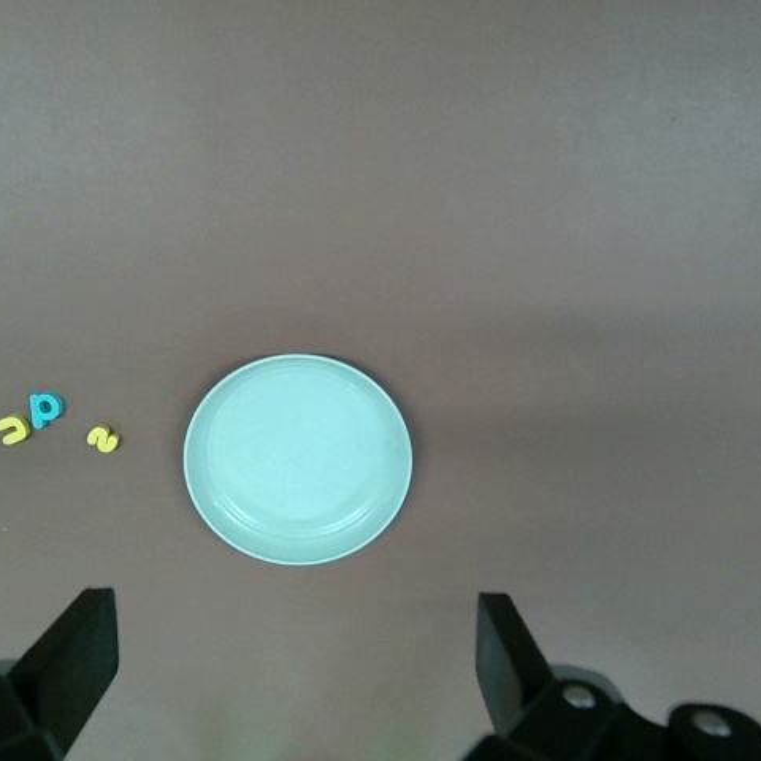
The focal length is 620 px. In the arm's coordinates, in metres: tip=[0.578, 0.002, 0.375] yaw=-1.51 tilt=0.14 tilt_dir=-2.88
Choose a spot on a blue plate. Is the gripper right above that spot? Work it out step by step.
Blue plate: pixel (298, 455)
Going straight down, the gripper lands at: (313, 342)
Gap right in the picture ≈ -0.016 m
Gap up in the picture ≈ -0.103 m
Picture right, in the arm's axes = (cos(yaw), sin(yaw)) = (cos(-1.51), sin(-1.51)) = (0.061, -0.998)
Picture up, in the arm's axes = (-sin(yaw), cos(yaw)) = (0.998, 0.061)
Move = gap right × picture right + gap up × picture up = -0.016 × (0.061, -0.998) + (-0.103) × (0.998, 0.061) = (-0.104, 0.010) m
New position = tip + move = (0.578, 0.002) + (-0.104, 0.010) = (0.474, 0.012) m
Distance to move = √((-0.104)² + 0.010²) = 0.104 m
Lined up (within 0.02 m)? 0.104 ≥ 0.02, so no
